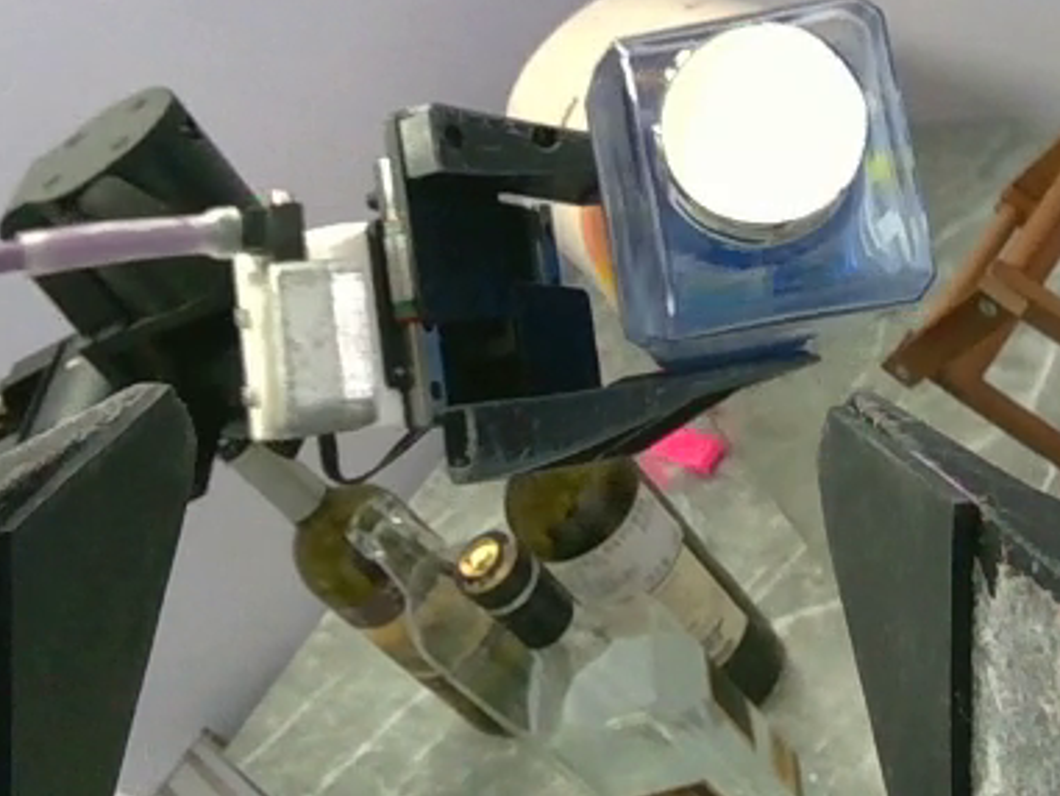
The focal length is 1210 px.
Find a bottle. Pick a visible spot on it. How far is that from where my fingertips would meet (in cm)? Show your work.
Where the fingertips would meet: pixel (503, 419), depth ≈ 14.9 cm
Bottle: pixel (638, 719), depth ≈ 50.9 cm
Forward = object depth - fingertip depth = 50.9 - 14.9 = 36.0 cm
Right of the fingertips ≈ 4.3 cm
Down from the fingertips ≈ 17.2 cm
Straight-line distance = √(forward² + right² + down²) = √(36.0² + 4.3² + 17.2²) = 40.1 cm
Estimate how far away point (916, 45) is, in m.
0.94
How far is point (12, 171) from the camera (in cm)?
83.7
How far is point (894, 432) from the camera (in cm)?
12.2
